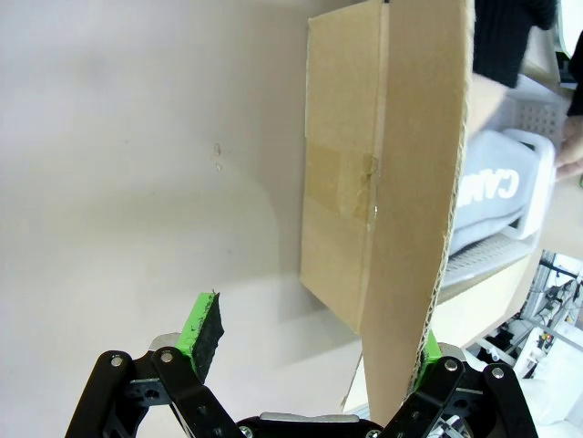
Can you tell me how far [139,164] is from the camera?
9.30 inches

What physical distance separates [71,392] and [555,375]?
210.2 centimetres

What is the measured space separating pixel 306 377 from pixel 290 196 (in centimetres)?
25.2

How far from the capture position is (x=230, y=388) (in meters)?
0.35

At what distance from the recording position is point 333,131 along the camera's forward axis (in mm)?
240

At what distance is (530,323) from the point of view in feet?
4.60

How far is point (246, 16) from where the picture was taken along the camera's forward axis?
233mm

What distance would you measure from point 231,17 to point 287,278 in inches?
9.93

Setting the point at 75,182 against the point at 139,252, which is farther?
the point at 139,252

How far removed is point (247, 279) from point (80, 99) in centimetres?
21.9

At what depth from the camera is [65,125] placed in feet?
0.65

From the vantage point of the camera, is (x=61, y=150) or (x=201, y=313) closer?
(x=201, y=313)

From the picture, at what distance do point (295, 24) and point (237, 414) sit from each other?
444 mm

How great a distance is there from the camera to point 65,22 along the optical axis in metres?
0.17

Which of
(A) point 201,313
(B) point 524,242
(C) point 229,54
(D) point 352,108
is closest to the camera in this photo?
(A) point 201,313

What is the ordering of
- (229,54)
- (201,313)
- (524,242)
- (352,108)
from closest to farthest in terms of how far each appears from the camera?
(201,313)
(352,108)
(229,54)
(524,242)

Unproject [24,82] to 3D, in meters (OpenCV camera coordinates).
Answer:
(-0.197, -0.104, 0.169)

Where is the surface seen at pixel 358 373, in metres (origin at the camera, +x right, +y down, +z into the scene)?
(0.101, 0.227, 0.462)

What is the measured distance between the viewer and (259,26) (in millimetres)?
241

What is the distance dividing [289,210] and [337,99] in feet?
0.42

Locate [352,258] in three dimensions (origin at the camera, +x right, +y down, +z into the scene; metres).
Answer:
(0.041, 0.023, 0.221)

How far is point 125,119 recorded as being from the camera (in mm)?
219

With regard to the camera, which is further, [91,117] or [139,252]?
[139,252]
